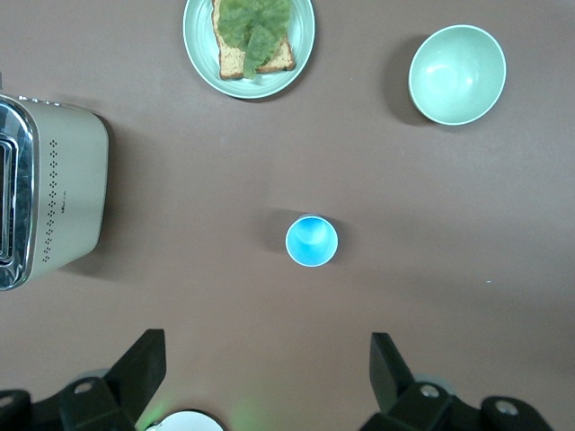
<question>Find the depth of the plate seen at (202, 48).</question>
<answer>53.9 cm</answer>
<question>What's the z-distance of the blue cup seen at (312, 237) from the camera?</question>
<answer>59.4 cm</answer>
<question>How far does the green bowl seen at (458, 71) lie from the point of view of this shot?</question>
<answer>52.7 cm</answer>
<question>Give your best guess for how wide the green bowl seen at (458, 71) is.</question>
<answer>13.5 cm</answer>
<question>Planning a pinch grasp on the blue cup seen at (312, 237): how wide is it?</question>
<answer>8.4 cm</answer>
